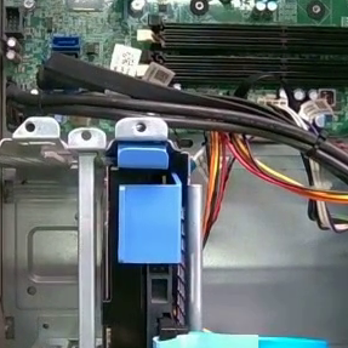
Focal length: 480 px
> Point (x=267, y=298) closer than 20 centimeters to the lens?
No
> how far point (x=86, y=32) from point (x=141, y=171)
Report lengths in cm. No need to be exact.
17 centimeters
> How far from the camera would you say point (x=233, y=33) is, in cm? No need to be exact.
30 centimeters
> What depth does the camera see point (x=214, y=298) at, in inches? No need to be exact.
12 inches
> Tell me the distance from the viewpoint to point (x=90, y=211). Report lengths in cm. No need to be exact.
16 centimeters
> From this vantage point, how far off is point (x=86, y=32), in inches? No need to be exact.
12 inches
